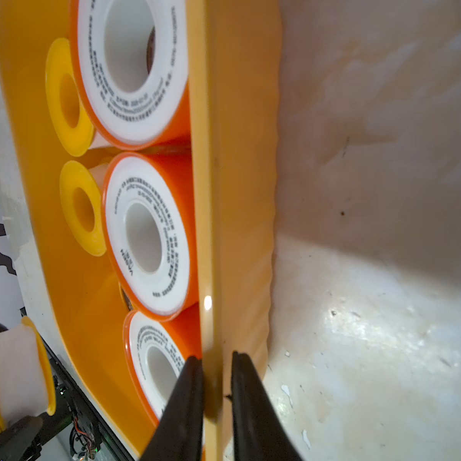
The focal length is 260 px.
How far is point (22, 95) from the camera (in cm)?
16.1
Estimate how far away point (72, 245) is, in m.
0.196
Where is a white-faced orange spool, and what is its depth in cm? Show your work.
Position in the image: (147, 183)
Edge pixels: (146, 155), (153, 318)
Size in pixels = √((153 - 146)² + (318 - 155)²) = 163 px
True size ≈ 7.0 cm
Depth = focal length × true size / size in pixels = 260 × 7.0 / 163 = 11.2 cm
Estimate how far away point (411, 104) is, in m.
0.088
